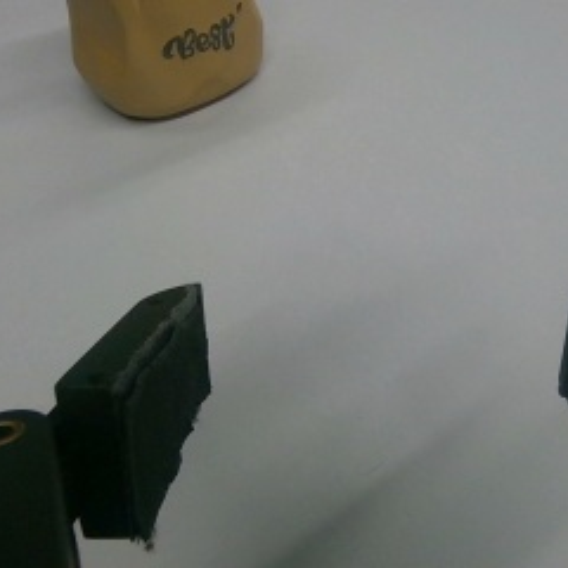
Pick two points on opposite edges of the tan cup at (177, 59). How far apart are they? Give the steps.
Real span ≈ 8.0 cm
Opposite edges: (74, 59), (261, 59)
Span in the image = 261 - 74 = 187 px
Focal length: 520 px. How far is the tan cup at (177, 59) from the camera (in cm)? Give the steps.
Depth = focal length × real span / span in the image = 520 × 8.0 / 187 = 22.2 cm
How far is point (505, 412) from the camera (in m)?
0.159
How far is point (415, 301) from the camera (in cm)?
18.2
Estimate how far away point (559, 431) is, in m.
0.156
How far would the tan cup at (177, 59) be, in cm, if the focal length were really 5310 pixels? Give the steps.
Depth = focal length × real span / span in the image = 5310 × 8.0 / 187 = 227.2 cm
